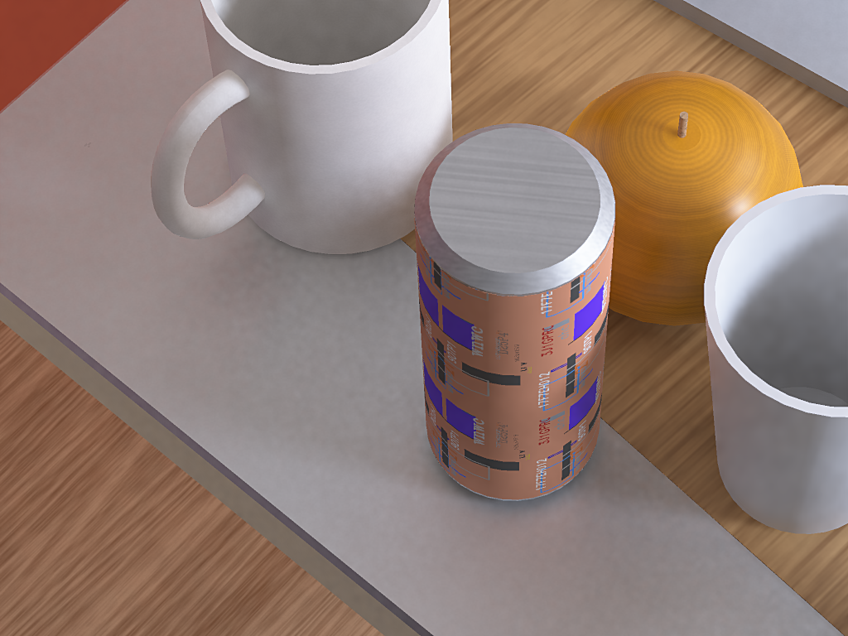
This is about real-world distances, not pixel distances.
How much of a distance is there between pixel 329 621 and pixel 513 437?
33.06 inches

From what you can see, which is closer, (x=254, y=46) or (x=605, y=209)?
(x=605, y=209)

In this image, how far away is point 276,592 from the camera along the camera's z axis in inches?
61.61

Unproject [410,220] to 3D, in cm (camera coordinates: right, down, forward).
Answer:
(-0.4, -3.1, 81.6)

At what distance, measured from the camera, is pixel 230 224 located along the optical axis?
796 millimetres

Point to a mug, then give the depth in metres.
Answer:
[315,122], 0.752 metres

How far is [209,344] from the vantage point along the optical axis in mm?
804

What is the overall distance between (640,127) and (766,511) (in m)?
0.120

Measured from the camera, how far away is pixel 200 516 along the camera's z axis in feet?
5.221

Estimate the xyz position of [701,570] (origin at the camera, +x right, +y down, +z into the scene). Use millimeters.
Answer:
(83, 76, 762)

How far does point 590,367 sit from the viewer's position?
28.27 inches

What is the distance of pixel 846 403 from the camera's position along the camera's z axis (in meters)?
0.783

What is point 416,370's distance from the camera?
79.8 cm

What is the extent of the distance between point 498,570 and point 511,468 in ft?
0.113

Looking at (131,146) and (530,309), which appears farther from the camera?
(131,146)

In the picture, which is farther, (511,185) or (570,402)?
(570,402)

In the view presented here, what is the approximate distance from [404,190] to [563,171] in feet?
0.434

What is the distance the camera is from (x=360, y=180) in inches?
30.78
